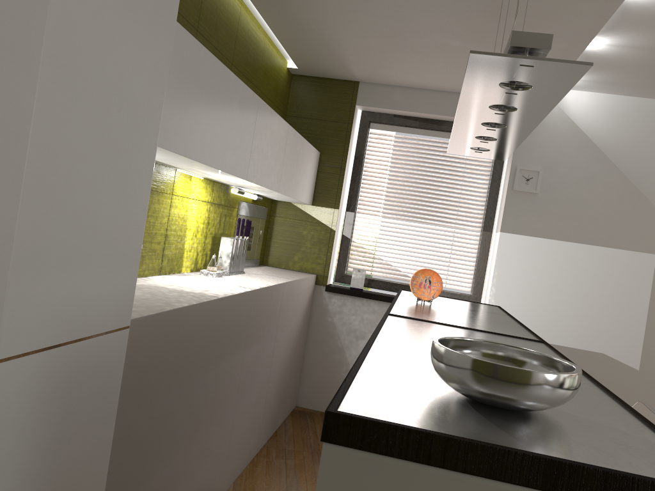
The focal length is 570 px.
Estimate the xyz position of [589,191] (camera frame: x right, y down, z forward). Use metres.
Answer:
(1.91, -0.39, 4.14)

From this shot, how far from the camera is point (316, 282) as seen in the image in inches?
181

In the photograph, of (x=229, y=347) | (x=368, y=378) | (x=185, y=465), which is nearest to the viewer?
(x=368, y=378)

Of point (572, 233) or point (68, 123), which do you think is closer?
point (68, 123)

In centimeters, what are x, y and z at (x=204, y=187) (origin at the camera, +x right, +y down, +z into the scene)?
(-70, -33, 323)

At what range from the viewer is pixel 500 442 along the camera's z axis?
95cm

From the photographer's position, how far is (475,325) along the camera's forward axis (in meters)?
2.53

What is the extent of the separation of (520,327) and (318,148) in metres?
2.43

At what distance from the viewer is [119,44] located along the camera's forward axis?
4.59ft

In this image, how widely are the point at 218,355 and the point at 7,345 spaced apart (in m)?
1.38

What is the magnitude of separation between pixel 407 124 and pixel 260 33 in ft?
4.82

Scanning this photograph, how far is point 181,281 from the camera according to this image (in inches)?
109

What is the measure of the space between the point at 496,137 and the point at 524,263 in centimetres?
186

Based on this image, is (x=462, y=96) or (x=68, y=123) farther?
(x=462, y=96)

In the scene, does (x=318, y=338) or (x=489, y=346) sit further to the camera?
(x=318, y=338)

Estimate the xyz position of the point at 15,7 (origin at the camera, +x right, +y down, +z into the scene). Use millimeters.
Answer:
(-578, -441, 1051)

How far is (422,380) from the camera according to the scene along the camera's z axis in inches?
51.5

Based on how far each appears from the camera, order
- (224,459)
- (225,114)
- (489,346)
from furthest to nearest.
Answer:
(224,459), (225,114), (489,346)

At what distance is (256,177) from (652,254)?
9.60ft

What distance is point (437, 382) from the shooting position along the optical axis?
51.5 inches

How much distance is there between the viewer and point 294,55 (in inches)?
162

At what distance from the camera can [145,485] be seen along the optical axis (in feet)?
6.48

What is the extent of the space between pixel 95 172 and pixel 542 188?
3551 mm
